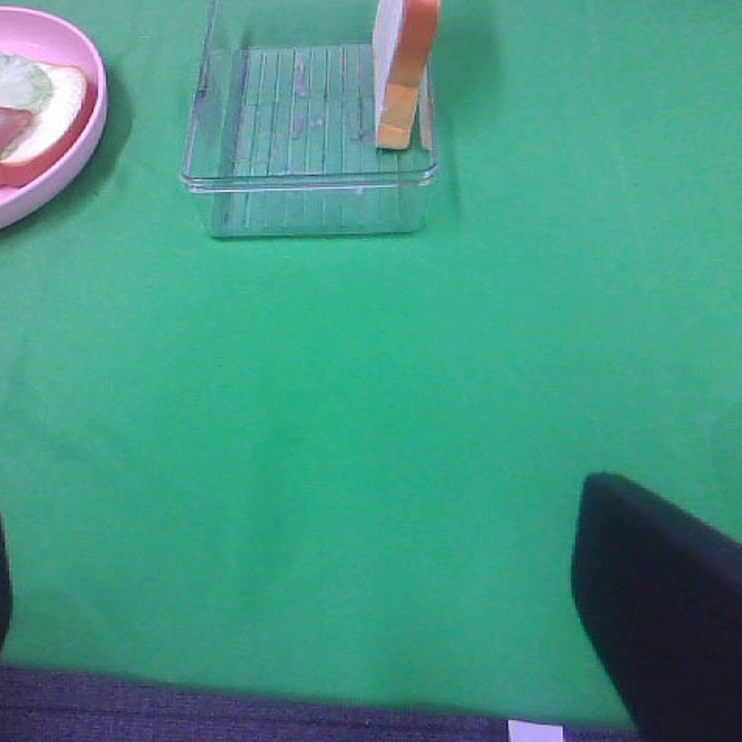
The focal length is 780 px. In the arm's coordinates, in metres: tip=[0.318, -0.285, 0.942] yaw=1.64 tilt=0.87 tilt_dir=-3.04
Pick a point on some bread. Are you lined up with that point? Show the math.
Bread: at (406, 25)
Going straight down, the gripper lands at: (288, 680)
Offset right in the image ≈ 0.064 m
Offset up in the image ≈ 0.294 m
Image right, in the arm's axes = (cos(yaw), sin(yaw)) = (cos(1.64), sin(1.64)) = (-0.069, 0.998)
Image up, in the arm's axes = (-sin(yaw), cos(yaw)) = (-0.998, -0.069)
Move = offset right × image right + offset up × image up = 0.064 × (-0.069, 0.998) + 0.294 × (-0.998, -0.069) = (-0.298, 0.044) m
Goal = tip + move = (0.318, -0.285) + (-0.298, 0.044) = (0.020, -0.241) m
Length of the move = √((-0.298)² + 0.044²) = 0.301 m
Lined up (within 0.02 m)? 0.301 ≥ 0.02, so no
